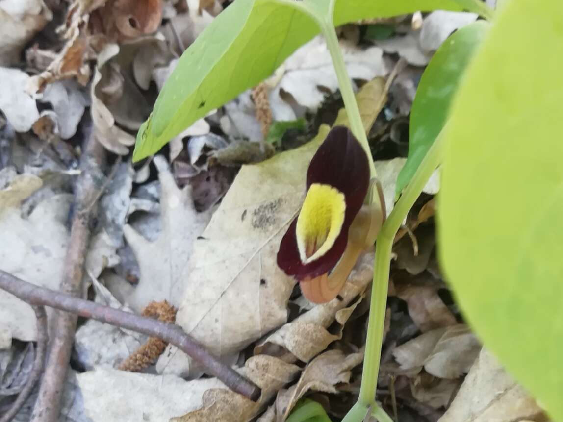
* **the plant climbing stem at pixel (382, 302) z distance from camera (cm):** 19
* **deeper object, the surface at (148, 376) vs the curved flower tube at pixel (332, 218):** surface at (148, 376)
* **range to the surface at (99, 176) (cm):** 29
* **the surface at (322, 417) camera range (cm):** 24
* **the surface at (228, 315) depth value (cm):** 25
